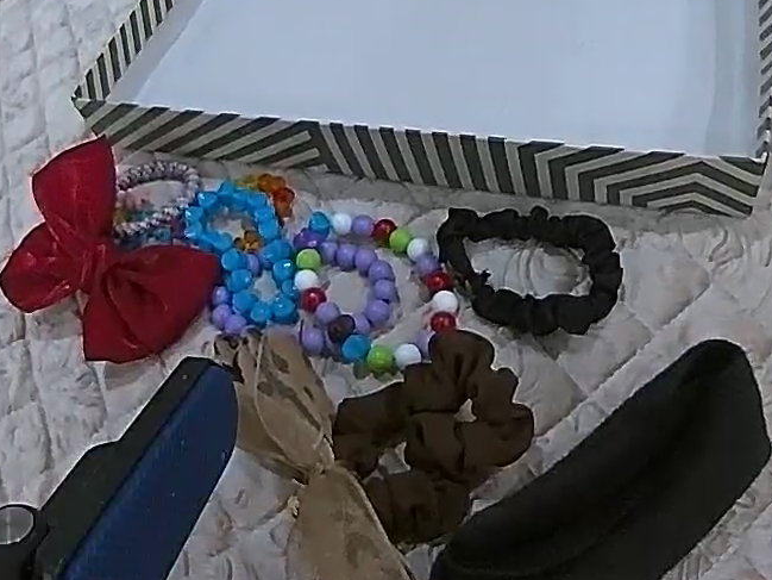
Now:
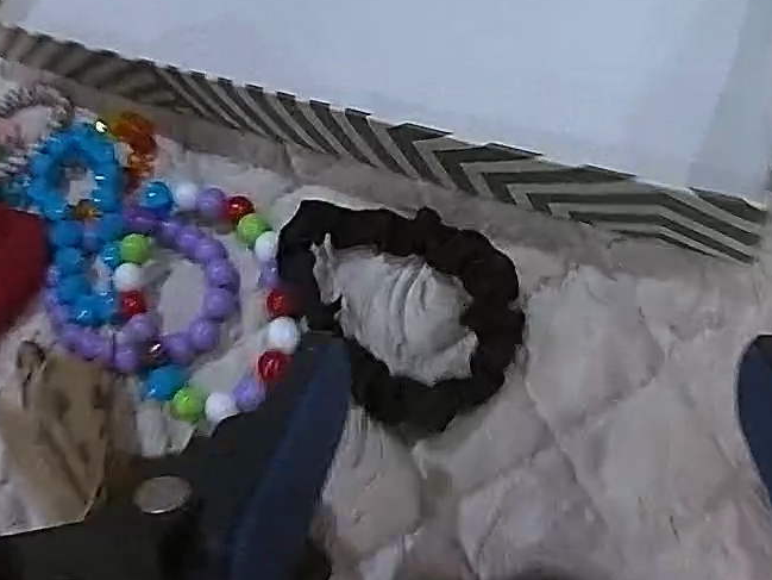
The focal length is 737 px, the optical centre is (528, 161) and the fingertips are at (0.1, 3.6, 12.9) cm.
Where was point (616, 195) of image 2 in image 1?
[667, 172]
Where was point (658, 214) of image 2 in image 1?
[695, 183]
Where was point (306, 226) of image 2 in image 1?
[455, 225]
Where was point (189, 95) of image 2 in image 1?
[336, 147]
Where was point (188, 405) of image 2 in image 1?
[380, 358]
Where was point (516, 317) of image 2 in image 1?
[617, 258]
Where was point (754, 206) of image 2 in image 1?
[756, 162]
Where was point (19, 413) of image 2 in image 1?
[239, 379]
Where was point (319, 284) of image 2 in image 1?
[470, 261]
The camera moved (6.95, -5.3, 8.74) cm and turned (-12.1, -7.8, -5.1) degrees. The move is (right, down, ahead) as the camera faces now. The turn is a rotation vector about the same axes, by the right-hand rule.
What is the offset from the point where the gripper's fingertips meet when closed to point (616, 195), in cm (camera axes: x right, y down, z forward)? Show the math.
Same point in image 1: (667, 172)
Lens distortion: small
With the camera's turn undone = (667, 172) rotated by (12.1, 7.8, 5.1) degrees = (784, 30)
Shift in x = 784 - 616 = 168 px
Pixels from centre = 784 - 528 = 256 px
Depth = (focal length · move right - pixels from centre · move ahead) / shift = (737 · 6.95 - 256 · 8.74) / 168 = (5122.15 - 2237.44) / 168 = 2884.71 / 168 = 17.2 cm
Right of the camera = (x - centre x) · depth / focal length = (616 - 528) · 17.2 / 737 = 2.1 cm
Down from the camera = (y - centre y) · depth / focal length = (195 - 161) · 17.2 / 737 = 0.8 cm
From the fingertips = (right, down, depth) - fingertips = (2.1, 0.8, 17.2) - (0.1, 3.6, 12.9) = (2.0, -2.8, 4.3) cm
If I closed now, would that point be between the fingertips? no
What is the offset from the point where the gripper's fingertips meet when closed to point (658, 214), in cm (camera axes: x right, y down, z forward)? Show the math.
Same point in image 1: (695, 183)
Lens distortion: small
With the camera's turn undone = (695, 183) rotated by (12.1, 7.8, 5.1) degrees = (812, 44)
Shift in y = 44 - 214 = -170 px
Pixels from centre = 44 - 161 = -117 px
Depth = (focal length · move down - pixels from centre · move ahead) / shift = (737 · (-5.3) - (-117) · 8.74) / (-170) = (-3906.1 - (-1022.58)) / (-170) = -2883.52 / (-170) = 17.0 cm
Right of the camera = (x - centre x) · depth / focal length = (658 - 528) · 17.0 / 737 = 3.0 cm
Down from the camera = (y - centre y) · depth / focal length = (214 - 161) · 17.0 / 737 = 1.2 cm
From the fingertips = (right, down, depth) - fingertips = (3.0, 1.2, 17.0) - (0.1, 3.6, 12.9) = (2.9, -2.4, 4.1) cm
If I closed now, would that point be between the fingertips? no
